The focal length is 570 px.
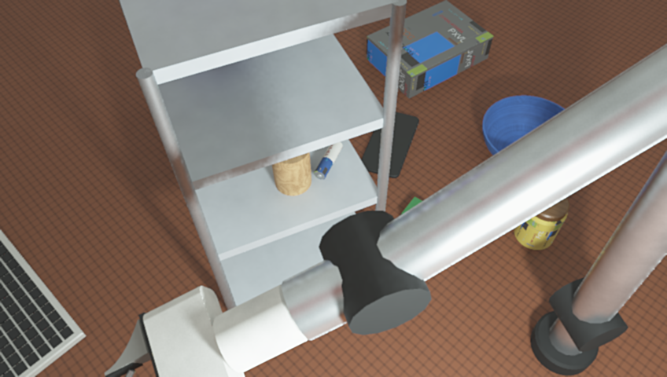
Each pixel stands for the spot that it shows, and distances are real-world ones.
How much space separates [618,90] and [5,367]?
87.6 centimetres

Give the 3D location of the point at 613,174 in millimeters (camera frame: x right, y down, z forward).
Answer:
(515, -25, 1052)

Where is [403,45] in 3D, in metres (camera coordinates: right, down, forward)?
(0.146, -0.297, 1.183)

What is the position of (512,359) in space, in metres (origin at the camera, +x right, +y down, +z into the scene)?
(0.266, 0.255, 0.850)

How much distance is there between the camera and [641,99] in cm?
37.0

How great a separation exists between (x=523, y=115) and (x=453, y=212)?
0.764 m

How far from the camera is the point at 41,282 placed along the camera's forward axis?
92.3 cm

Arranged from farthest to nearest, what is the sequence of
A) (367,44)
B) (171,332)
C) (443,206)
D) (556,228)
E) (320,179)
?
(367,44)
(556,228)
(320,179)
(171,332)
(443,206)

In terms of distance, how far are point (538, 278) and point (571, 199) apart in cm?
18.2

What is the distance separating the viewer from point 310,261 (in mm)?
935

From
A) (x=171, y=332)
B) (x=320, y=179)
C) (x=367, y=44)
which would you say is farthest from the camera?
(x=367, y=44)

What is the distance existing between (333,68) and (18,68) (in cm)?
86.8

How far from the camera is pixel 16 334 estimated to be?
0.867 m

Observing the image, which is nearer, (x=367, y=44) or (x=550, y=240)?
(x=550, y=240)

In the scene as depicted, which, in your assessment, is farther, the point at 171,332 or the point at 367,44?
the point at 367,44

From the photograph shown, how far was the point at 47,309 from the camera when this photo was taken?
89.1 centimetres

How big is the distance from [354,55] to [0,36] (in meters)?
0.819

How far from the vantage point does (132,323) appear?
892 millimetres

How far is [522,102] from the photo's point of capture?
1094 mm

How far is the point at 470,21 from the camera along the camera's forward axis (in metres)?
1.225

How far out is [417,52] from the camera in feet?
3.836

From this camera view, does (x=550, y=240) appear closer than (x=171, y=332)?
No

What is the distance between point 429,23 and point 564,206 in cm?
53.1
